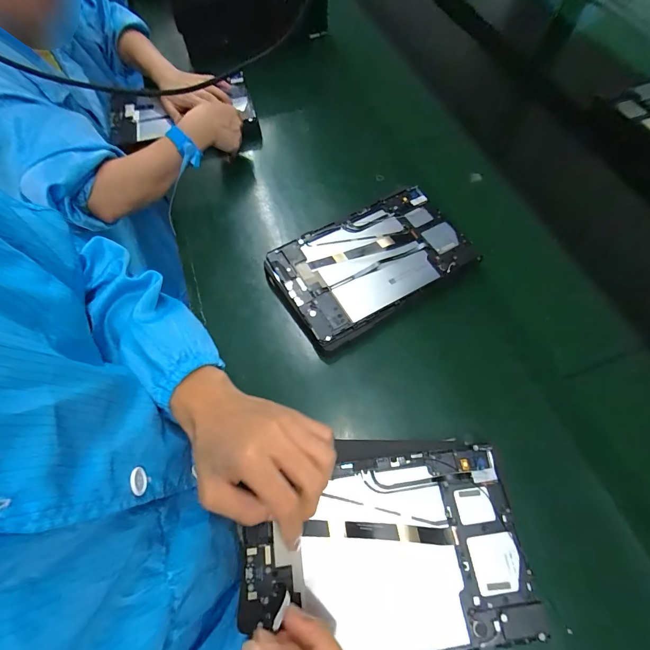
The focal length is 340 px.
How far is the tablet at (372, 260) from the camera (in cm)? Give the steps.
Edges: (287, 309), (440, 212)
Real size ≈ 23.5 cm
Size in pixels = √((440 − 287)² + (309 − 212)²) = 181 px
Depth = focal length × real size / size in pixels = 340 × 23.5 / 181 = 44.1 cm
